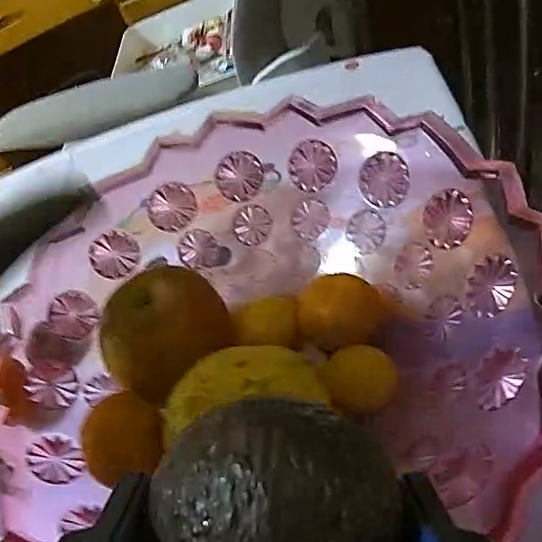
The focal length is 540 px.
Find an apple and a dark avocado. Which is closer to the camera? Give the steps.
Apple: pixel (167, 331), depth: about 23.9 cm
Dark avocado: pixel (276, 520), depth: about 9.5 cm
Depths: 9.5 < 23.9
Closer: dark avocado
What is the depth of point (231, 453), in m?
0.10
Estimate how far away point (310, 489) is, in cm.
9.7
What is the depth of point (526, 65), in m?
0.47
